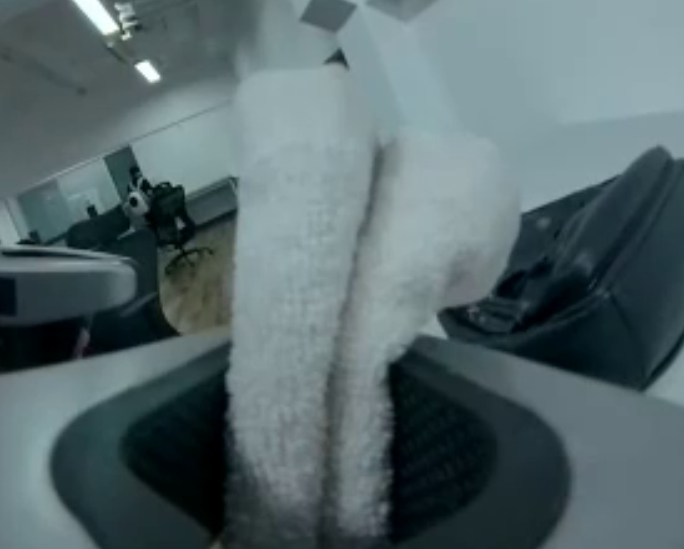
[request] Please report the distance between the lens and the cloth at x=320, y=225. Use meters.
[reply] About 0.078 m.
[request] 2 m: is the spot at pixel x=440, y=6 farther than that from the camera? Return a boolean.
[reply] False
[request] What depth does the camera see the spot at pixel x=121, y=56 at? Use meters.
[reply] About 3.672 m.
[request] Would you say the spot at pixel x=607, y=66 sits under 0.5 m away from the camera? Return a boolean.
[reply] False
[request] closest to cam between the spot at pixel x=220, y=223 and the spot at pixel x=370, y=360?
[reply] The spot at pixel x=370, y=360.
